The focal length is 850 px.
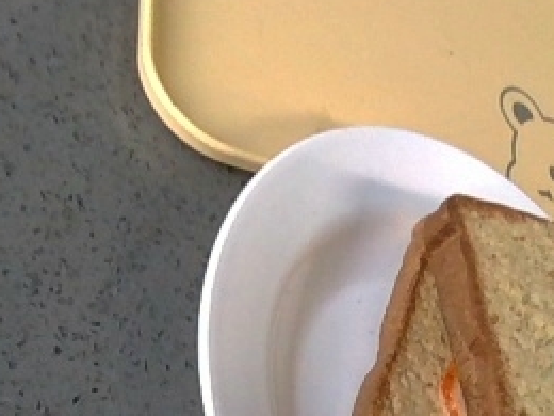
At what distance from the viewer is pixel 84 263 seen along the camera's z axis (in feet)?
0.83

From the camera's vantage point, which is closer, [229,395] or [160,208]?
[229,395]

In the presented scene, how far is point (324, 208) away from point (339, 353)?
49mm

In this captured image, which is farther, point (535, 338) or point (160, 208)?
point (160, 208)

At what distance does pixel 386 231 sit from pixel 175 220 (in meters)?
0.08

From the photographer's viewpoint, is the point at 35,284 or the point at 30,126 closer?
the point at 35,284

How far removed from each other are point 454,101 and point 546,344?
168mm

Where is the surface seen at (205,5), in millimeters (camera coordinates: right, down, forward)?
(-26, -74, 333)

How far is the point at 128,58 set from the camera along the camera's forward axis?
302mm

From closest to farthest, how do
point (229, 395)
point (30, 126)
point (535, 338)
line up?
point (229, 395)
point (535, 338)
point (30, 126)

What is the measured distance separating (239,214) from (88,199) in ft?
0.16

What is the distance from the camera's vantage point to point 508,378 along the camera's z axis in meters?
0.23

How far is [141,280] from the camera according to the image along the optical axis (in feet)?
0.85

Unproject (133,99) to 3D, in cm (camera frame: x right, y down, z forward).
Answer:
(-4.7, -3.5, 29.4)

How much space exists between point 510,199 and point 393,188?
0.06 meters

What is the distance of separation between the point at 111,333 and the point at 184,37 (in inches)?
4.75

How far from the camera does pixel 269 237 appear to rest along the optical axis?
0.854 feet

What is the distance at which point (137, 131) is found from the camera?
288 mm

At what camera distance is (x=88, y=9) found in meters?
0.30

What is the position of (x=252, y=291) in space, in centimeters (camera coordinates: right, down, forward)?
(-0.7, 2.4, 24.9)

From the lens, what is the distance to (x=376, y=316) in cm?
30.1

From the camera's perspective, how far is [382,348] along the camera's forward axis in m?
0.28

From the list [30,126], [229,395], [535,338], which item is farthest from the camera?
[30,126]
